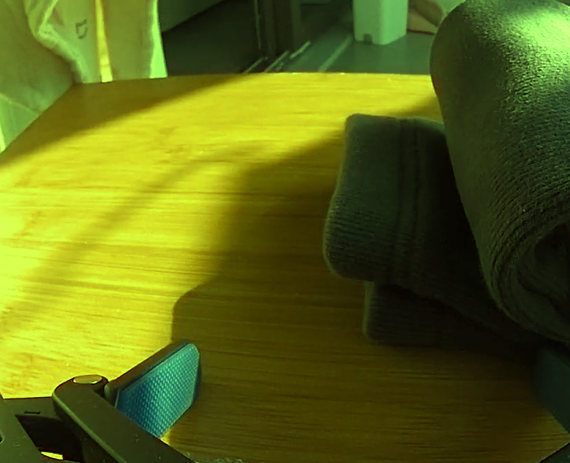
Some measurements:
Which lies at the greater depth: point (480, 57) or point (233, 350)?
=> Point (233, 350)
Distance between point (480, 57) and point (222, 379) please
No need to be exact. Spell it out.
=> Thirteen centimetres
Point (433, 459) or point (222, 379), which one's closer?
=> Point (433, 459)
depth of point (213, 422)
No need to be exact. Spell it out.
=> Fifteen centimetres
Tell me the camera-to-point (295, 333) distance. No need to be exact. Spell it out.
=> Seventeen centimetres
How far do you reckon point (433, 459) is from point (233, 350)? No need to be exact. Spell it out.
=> Seven centimetres
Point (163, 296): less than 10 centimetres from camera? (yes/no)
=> No
